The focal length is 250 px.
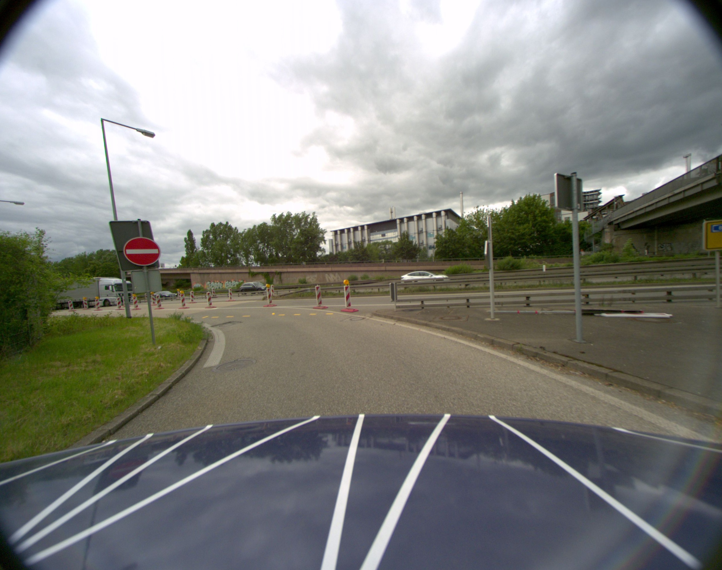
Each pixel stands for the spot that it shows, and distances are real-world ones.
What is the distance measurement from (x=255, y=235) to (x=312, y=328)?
73.4 meters

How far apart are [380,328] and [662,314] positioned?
7838 mm

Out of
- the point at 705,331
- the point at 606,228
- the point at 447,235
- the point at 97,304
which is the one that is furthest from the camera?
the point at 447,235

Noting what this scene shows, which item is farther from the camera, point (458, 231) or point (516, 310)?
point (458, 231)

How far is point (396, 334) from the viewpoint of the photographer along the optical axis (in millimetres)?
7405

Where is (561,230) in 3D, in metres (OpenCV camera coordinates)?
(34.81, -9.98, 44.25)

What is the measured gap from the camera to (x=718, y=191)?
19.8 metres

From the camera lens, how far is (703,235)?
651 centimetres

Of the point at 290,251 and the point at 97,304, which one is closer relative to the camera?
the point at 97,304

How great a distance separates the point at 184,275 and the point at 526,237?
257 ft

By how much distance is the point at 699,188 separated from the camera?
66.4 ft

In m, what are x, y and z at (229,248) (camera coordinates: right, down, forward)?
(-40.62, -11.88, 77.49)

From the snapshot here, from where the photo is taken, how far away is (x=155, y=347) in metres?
7.15

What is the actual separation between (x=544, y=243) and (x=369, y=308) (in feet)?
155

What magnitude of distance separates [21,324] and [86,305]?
1438 inches

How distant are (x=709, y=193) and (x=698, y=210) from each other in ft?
26.1

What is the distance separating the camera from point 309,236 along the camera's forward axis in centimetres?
6005

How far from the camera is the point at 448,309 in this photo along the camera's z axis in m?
10.7

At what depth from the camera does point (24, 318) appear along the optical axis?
5.31 meters

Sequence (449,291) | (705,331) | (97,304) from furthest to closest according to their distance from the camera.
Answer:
(97,304) > (449,291) > (705,331)

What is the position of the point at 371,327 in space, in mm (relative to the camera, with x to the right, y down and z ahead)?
(327, 1383, 8902)

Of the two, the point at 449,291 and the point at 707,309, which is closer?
the point at 707,309

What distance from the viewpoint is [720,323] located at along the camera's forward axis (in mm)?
5559
